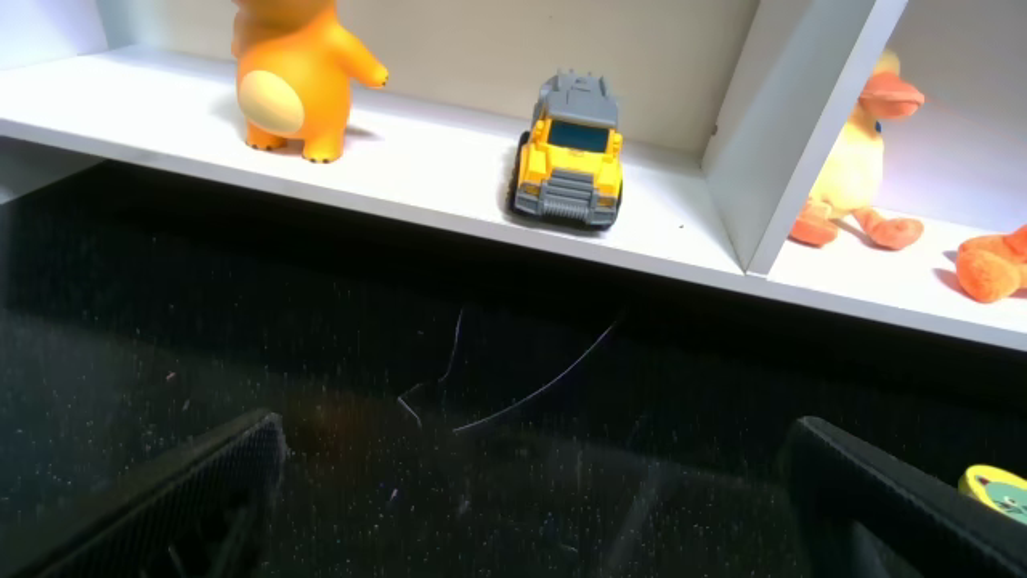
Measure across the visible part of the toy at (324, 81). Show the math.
True size ≈ 8.3 cm
Opposite edges: (238, 81), (385, 81)
Apparent size = 385 - 238 = 147 px
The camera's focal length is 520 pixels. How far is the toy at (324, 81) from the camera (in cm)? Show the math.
Distance from the camera = focal length * true size / apparent size = 520 * 8.3 / 147 = 29.4 cm
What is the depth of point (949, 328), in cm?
27.7
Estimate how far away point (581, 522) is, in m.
0.249
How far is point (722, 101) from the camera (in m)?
0.412
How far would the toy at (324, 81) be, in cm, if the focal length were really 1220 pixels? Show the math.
Distance from the camera = focal length * true size / apparent size = 1220 * 8.3 / 147 = 68.9 cm
